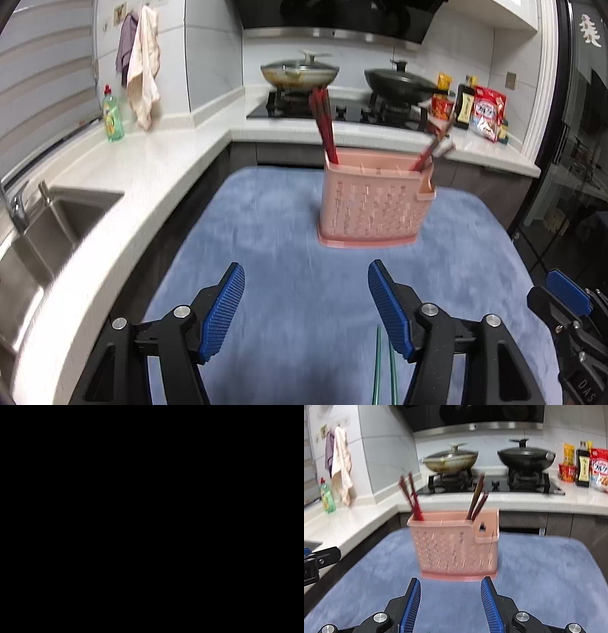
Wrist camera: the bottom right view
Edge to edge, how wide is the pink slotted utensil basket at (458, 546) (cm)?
17.6

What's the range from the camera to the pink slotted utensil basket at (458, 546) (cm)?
36.5

